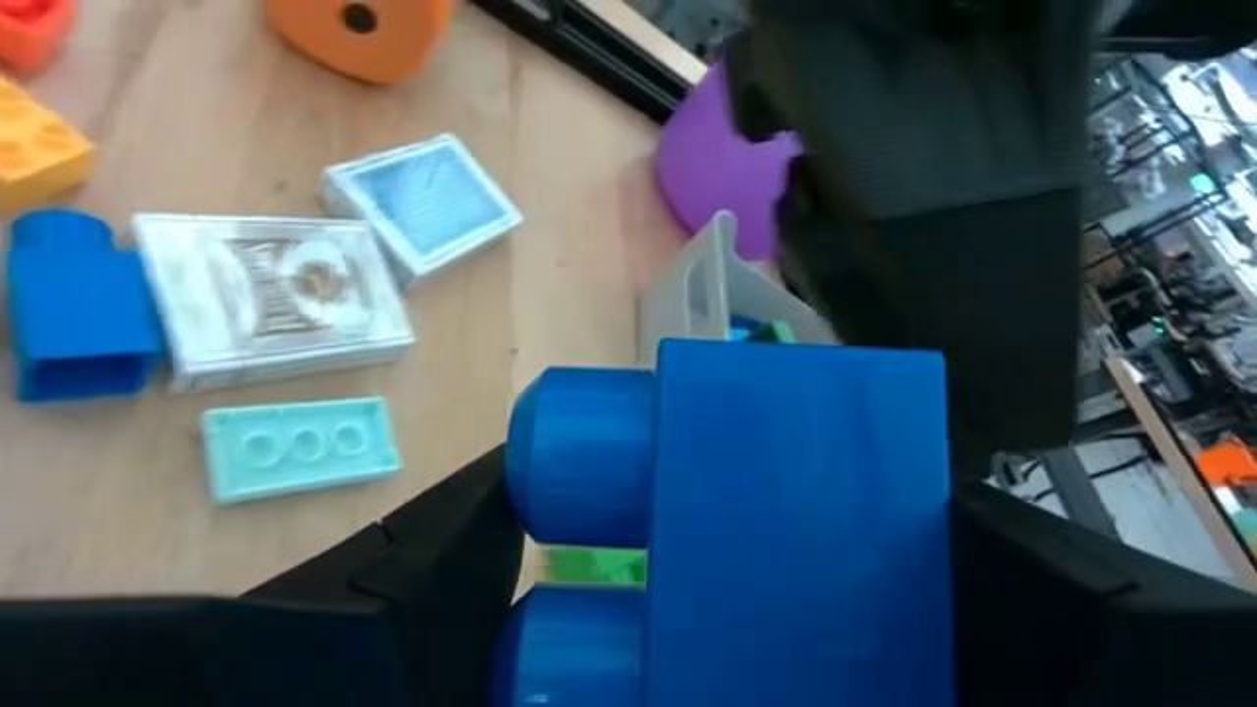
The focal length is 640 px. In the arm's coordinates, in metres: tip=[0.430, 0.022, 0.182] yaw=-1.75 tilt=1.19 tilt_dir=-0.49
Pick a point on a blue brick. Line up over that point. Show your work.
Blue brick: at (757, 515)
Spot straight below the gripper: (694, 463)
Gap right in the image ≈ -0.008 m, ignoring height (the point only appears right of the landing spot because of the viewpoint)
Gap up in the image ≈ -0.020 m
Image right, in the arm's axes = (cos(yaw), sin(yaw)) = (cos(-1.75), sin(-1.75)) = (-0.178, -0.984)
Image up, in the arm's axes = (-sin(yaw), cos(yaw)) = (0.984, -0.178)
Move = gap right * image right + gap up * image up = -0.008 * (-0.178, -0.984) + (-0.020) * (0.984, -0.178) = (-0.018, 0.011) m
Target = tip + move = (0.430, 0.022) + (-0.018, 0.011) = (0.412, 0.033) m
Length of the move = sqrt((-0.018)^2 + 0.011^2) = 0.021 m
Lined up already (within 0.02 m)? 0.021 >= 0.02, so no
